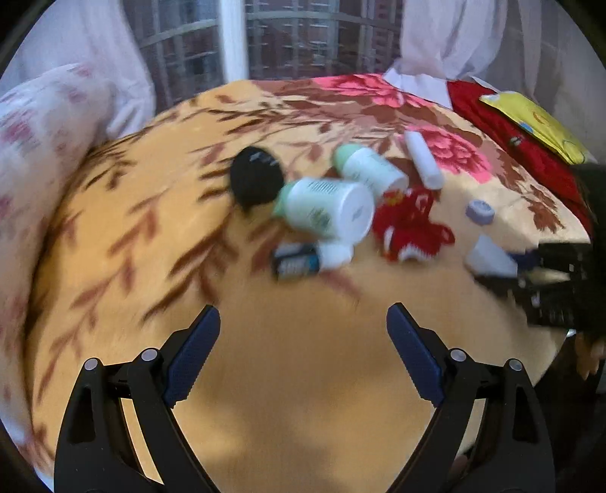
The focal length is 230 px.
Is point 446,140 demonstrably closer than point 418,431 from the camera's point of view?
No

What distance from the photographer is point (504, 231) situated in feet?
0.662

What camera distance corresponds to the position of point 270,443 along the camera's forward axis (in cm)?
9.0

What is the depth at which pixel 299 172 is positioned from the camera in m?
0.260

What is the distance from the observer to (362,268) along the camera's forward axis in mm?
175

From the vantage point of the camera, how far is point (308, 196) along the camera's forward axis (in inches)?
6.96

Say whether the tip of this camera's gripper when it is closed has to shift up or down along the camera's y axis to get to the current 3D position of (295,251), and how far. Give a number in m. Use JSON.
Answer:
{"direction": "up", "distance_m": 0.032}

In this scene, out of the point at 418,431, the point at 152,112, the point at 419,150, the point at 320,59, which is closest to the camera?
the point at 418,431

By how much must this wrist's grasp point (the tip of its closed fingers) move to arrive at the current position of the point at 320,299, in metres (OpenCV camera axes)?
(0.011, 0.000, 0.023)

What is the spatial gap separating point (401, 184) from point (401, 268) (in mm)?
89

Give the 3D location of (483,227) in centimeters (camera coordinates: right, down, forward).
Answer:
(20.7, -2.3, 21.2)

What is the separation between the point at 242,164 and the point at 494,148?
21.75 inches

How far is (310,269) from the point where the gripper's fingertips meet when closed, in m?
0.043

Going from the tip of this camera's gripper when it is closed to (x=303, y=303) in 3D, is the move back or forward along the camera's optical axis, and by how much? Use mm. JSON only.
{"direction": "forward", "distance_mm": 21}

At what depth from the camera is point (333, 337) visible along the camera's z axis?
0.133m

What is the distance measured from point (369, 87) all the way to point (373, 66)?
0.224m

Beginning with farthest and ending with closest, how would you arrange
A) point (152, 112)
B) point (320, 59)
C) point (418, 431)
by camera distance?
point (320, 59)
point (152, 112)
point (418, 431)

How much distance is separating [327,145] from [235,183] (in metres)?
0.158

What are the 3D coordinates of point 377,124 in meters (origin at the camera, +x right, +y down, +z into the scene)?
(0.131, -0.220, 0.364)

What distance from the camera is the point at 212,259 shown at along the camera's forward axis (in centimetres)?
18.4

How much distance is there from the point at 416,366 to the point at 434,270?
0.113m

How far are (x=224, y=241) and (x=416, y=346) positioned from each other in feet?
0.564

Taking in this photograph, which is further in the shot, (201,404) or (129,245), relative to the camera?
(129,245)

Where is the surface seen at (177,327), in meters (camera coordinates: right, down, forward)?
(-0.088, 0.056, 0.137)

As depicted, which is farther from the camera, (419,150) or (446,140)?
(446,140)

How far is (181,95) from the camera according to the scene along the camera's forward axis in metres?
0.500

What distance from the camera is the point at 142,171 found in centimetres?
26.9
